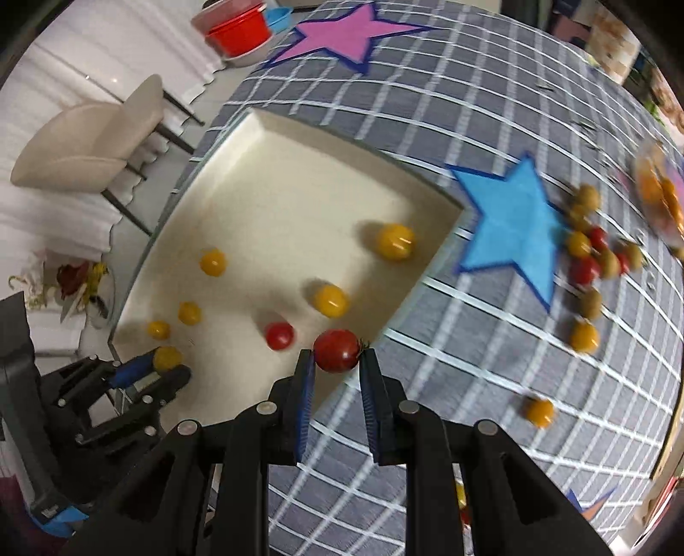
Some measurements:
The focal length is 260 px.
If paint floods the photo upward from the bottom, does the blue star seen at [512, 218] stay clear of it longer than the red tomato seen at [337, 350]? Format: JSON
Answer: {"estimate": "yes"}
If the red tomato seen at [337, 350] is tapped gently on its left side as the camera sees it, so it shifts a bit, are the blue star seen at [512, 218] and the red tomato seen at [337, 350] further apart or closer together afterwards? Format: JSON
Answer: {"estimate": "closer together"}
Camera's view: is rightward or leftward the way to push the checked worktop seen at [449, 341] so it ends up touching the red tomato seen at [337, 350]? Format: JSON
Answer: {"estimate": "leftward"}
